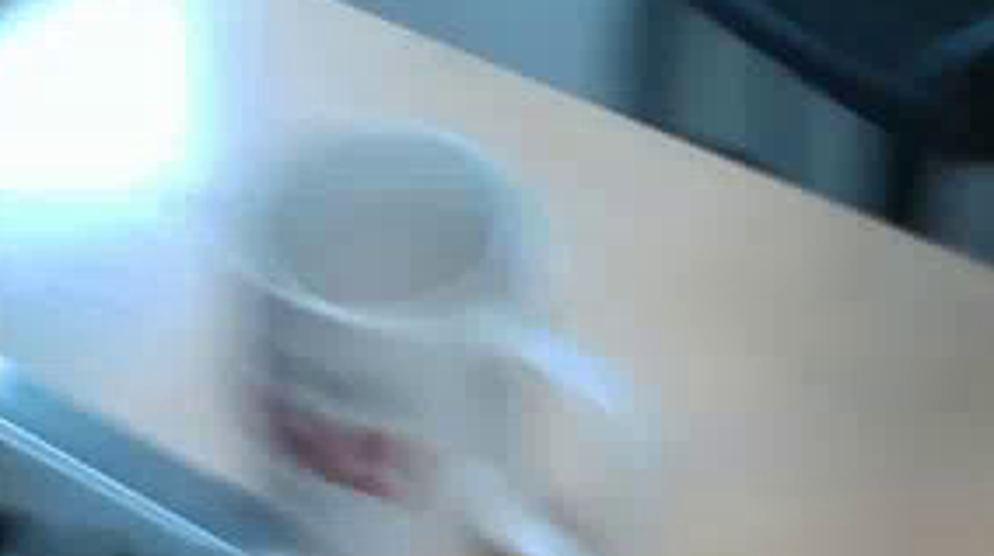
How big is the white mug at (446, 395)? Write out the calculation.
Actual size ~ 11.4 cm
Opposite edges: (446, 134), (446, 547)
Size in pixels = 547 - 134 = 413 px
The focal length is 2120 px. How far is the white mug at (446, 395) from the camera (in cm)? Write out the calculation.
Distance from the camera = focal length * actual size / size in pixels = 2120 * 11.4 / 413 = 58.5 cm
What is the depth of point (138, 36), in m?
0.76
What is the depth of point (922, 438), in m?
0.63
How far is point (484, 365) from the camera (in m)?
0.53
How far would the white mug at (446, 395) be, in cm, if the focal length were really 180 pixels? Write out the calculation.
Distance from the camera = focal length * actual size / size in pixels = 180 * 11.4 / 413 = 5.0 cm
